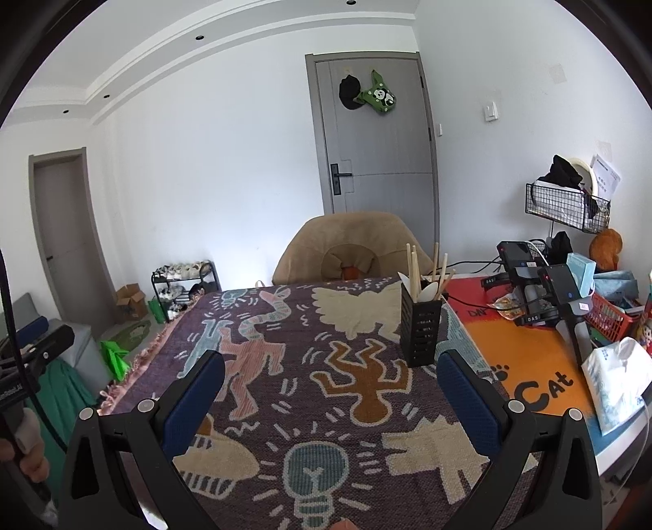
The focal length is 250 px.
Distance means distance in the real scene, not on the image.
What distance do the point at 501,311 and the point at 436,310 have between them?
268mm

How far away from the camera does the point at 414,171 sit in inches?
65.14

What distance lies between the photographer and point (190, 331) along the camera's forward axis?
546mm

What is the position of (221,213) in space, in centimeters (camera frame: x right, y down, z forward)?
(-87.4, -54.8, 185.2)

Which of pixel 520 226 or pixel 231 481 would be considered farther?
pixel 520 226

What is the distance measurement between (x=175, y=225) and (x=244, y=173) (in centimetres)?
82.3

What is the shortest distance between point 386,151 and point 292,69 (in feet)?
3.168

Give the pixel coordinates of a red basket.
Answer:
[607, 322]

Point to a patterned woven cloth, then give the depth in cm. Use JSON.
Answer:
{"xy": [326, 391], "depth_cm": 35.5}

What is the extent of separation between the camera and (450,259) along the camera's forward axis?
5.386ft

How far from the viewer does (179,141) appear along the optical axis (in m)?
1.596

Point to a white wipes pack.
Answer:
(615, 383)

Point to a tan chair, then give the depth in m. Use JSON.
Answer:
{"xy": [351, 249], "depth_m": 0.875}

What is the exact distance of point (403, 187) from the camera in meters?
1.711

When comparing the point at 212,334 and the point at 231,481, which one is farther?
the point at 212,334

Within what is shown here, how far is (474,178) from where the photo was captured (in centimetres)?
109.9

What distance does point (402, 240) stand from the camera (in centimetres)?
78.4

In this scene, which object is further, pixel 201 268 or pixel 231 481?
pixel 201 268

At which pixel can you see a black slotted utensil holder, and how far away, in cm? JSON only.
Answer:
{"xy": [421, 327], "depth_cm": 34.7}

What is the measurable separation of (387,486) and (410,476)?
0.029m

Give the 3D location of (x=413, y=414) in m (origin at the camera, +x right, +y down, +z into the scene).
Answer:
(0.113, 0.181, 0.292)

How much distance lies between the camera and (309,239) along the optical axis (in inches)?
35.44

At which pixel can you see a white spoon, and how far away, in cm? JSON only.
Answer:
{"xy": [429, 292], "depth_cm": 32.5}
